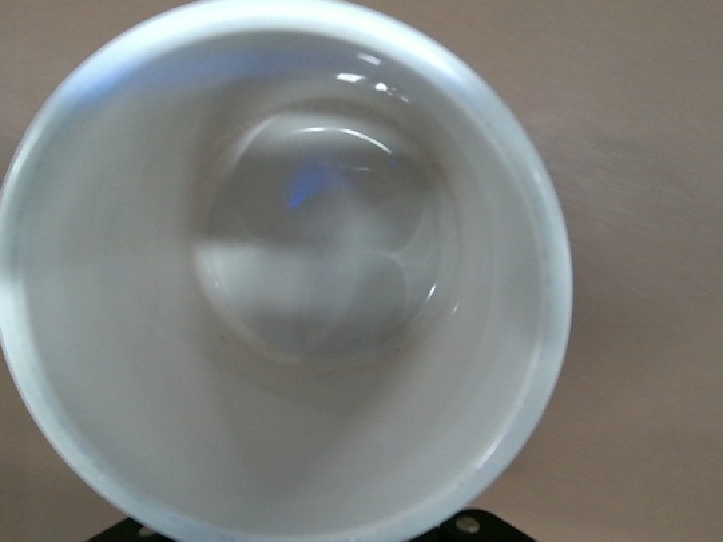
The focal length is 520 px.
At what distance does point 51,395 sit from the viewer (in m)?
0.088

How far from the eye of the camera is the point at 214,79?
0.109m

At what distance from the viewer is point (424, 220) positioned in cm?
15.3

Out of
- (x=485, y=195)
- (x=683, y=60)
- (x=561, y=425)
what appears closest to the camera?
(x=485, y=195)

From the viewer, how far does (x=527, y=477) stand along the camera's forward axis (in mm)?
177

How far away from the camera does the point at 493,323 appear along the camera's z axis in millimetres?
108

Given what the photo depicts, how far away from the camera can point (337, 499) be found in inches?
3.86

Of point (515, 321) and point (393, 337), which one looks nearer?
point (515, 321)

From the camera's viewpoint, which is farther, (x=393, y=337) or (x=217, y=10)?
(x=393, y=337)

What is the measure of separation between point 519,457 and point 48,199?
0.520 ft

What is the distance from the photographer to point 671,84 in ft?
0.498

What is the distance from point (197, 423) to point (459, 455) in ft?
0.199

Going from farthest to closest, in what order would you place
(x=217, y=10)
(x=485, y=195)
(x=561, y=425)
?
(x=561, y=425)
(x=485, y=195)
(x=217, y=10)

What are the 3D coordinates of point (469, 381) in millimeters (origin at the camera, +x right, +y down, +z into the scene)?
(23, 23, 108)

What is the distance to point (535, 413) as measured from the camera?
85mm

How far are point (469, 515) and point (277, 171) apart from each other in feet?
0.347

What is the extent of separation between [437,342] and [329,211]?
0.050 m

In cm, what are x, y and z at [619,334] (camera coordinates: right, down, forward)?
(8.3, 2.0, 16.5)

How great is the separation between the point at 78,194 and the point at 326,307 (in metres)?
0.081

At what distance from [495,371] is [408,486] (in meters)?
0.027

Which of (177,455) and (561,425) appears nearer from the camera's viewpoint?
(177,455)

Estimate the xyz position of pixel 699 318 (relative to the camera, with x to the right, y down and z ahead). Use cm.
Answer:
(10.7, 1.5, 16.2)

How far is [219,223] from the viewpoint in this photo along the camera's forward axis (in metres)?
0.157
